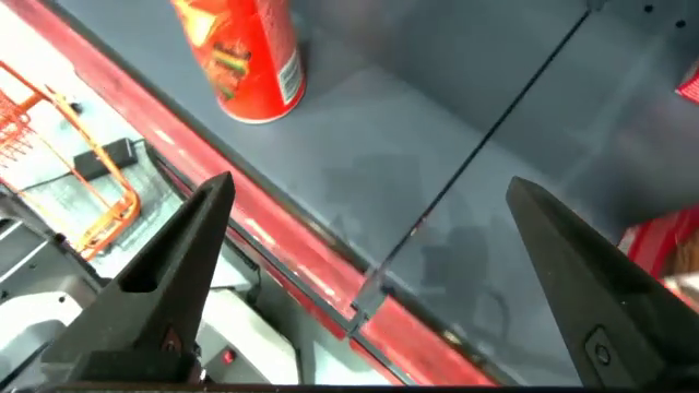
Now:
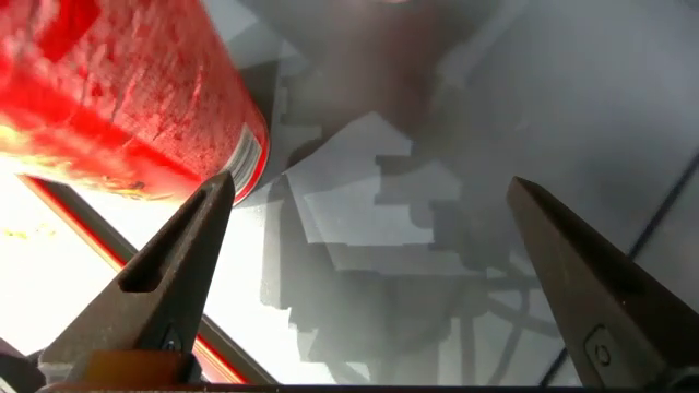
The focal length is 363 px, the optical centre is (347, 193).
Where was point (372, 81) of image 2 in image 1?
[344, 26]
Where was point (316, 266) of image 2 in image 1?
[304, 129]
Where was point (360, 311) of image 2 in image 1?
[333, 155]
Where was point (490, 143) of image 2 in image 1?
[424, 58]
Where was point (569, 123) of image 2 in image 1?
[479, 46]
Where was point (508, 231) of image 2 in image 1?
[435, 108]
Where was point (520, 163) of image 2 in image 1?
[444, 69]
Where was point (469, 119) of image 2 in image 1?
[409, 45]
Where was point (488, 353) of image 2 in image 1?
[421, 179]
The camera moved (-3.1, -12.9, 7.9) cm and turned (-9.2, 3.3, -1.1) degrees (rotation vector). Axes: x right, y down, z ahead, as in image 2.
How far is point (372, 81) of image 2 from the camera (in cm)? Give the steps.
Same point in image 1: (344, 26)
Lens distortion: small
Without the rotation = (344, 26) rotated by (9.2, -3.3, 1.1) degrees = (326, -52)
Shift in y = -52 - 81 = -133 px
Pixels from centre = -52 - 193 = -245 px
Depth = (focal length * move down - pixels from centre * move ahead) / shift = (363 * (-12.9) - (-245) * 7.9) / (-133) = (-4682.7 - (-1935.5)) / (-133) = -2747.2 / (-133) = 20.7 cm
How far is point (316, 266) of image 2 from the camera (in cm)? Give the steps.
Same point in image 1: (304, 129)
Lens distortion: small
Without the rotation = (304, 129) rotated by (9.2, -3.3, 1.1) degrees = (282, 65)
Shift in y = 65 - 266 = -201 px
Pixels from centre = 65 - 193 = -128 px
Depth = (focal length * move down - pixels from centre * move ahead) / shift = (363 * (-12.9) - (-128) * 7.9) / (-201) = (-4682.7 - (-1011.2)) / (-201) = -3671.5 / (-201) = 18.3 cm
